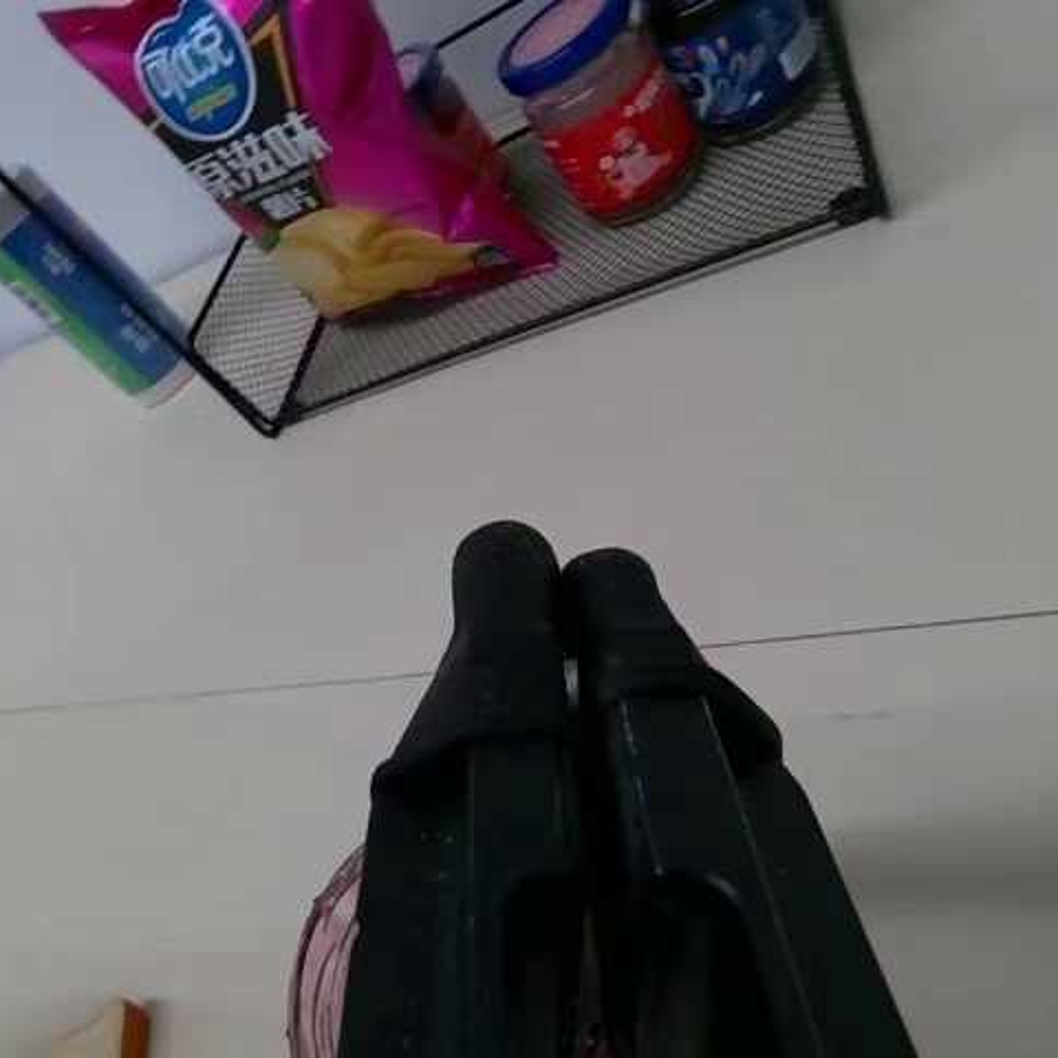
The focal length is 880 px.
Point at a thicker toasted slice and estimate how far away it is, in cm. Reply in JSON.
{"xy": [113, 1026], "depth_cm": 25.4}
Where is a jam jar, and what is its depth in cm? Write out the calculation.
Position in the image: (609, 115)
Endpoints: (543, 144), (665, 68)
Apparent size = √((665 − 543)² + (144 − 68)²) = 144 px
Real size ≈ 5.5 cm
Distance = focal length × real size ÷ apparent size = 880 × 5.5 ÷ 144 = 33.6 cm
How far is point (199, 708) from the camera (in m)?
0.342
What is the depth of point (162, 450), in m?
0.507
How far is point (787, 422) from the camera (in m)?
0.267
